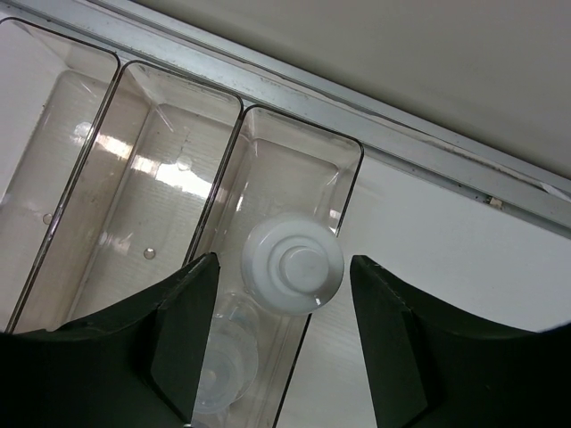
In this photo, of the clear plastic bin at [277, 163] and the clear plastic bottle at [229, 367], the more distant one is the clear plastic bin.
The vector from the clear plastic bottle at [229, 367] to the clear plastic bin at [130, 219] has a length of 6in.
